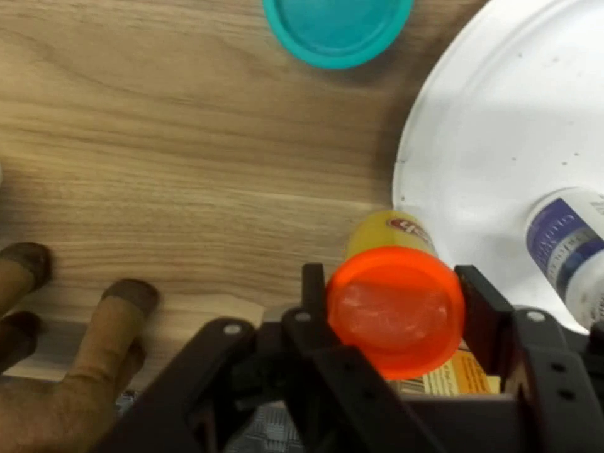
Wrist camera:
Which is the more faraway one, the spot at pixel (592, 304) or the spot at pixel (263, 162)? the spot at pixel (263, 162)
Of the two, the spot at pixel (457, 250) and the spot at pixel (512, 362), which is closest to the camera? the spot at pixel (512, 362)
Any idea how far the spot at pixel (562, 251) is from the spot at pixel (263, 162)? approx. 14.9 cm
